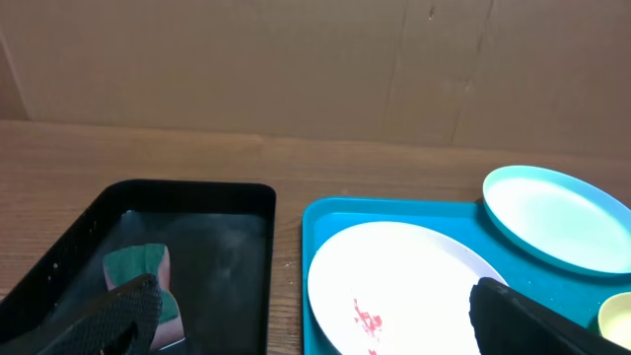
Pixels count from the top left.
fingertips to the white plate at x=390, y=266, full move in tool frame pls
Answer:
Right by 7.5 cm; down by 15.2 cm; forward by 18.2 cm.
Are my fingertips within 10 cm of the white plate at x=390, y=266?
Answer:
No.
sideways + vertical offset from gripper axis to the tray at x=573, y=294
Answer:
Right by 25.9 cm; down by 17.4 cm.
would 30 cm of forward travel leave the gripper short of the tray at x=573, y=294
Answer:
No.
